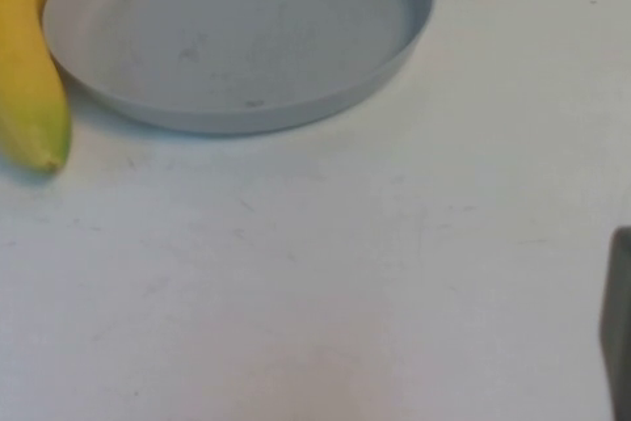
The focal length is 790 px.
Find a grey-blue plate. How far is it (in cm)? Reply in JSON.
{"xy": [240, 19], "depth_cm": 36.6}
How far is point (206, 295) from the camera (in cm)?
25.6
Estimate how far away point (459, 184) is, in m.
0.29
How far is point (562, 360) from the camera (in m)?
0.24
